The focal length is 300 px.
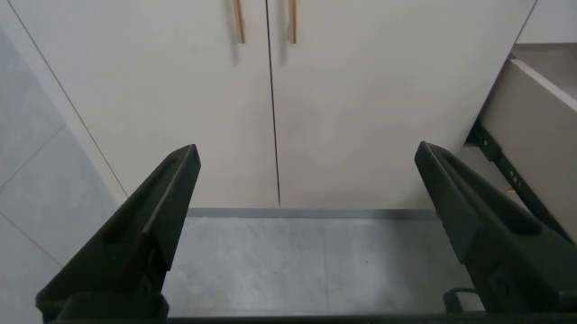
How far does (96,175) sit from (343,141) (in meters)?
0.614

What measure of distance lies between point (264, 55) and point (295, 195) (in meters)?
0.396

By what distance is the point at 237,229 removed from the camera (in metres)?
0.914

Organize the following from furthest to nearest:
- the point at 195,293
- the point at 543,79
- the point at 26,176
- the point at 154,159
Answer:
the point at 195,293
the point at 154,159
the point at 26,176
the point at 543,79

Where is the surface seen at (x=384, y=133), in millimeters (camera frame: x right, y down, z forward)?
(211, -69, 641)

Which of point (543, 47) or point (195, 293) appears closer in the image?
point (543, 47)

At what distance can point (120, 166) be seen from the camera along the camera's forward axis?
2.346 ft

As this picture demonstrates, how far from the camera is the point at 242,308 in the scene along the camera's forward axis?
75.3cm

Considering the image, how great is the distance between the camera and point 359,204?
2.687 ft

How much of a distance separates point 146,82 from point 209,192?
0.328 metres

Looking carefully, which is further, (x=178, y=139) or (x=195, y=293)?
(x=195, y=293)

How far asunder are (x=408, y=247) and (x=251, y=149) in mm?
545

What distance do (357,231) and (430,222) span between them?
22.9cm

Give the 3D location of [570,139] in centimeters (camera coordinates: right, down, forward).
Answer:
(40.7, -3.8, 41.7)

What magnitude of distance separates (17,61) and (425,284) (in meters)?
1.023

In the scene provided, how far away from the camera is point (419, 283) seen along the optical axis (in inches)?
30.81

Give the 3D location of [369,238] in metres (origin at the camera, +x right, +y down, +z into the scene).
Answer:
(0.243, 0.220, 0.875)

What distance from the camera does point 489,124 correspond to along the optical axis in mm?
595

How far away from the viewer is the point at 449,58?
1.705 ft

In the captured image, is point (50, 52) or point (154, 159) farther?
point (154, 159)

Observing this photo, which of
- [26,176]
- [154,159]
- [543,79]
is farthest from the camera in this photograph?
[154,159]

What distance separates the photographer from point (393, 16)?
0.472 m

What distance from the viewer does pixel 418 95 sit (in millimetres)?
573
